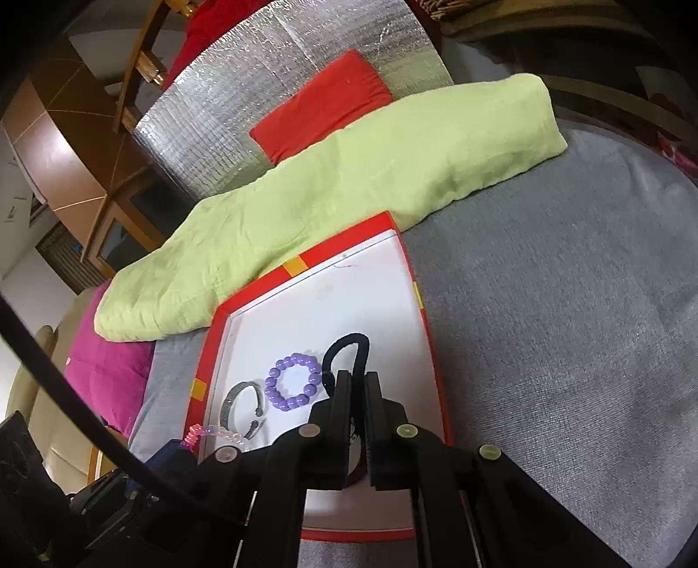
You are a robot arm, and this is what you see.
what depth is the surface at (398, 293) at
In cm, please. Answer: Roughly 21.7 cm from the viewpoint.
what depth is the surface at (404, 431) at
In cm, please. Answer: Close to 8.0 cm.
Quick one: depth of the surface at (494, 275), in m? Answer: It's 0.184 m away.
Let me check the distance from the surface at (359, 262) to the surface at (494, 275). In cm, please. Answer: Looks like 13.6 cm.
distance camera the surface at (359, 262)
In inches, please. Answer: The depth is 10.7 in.
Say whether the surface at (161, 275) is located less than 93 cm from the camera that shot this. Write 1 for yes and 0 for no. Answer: 1
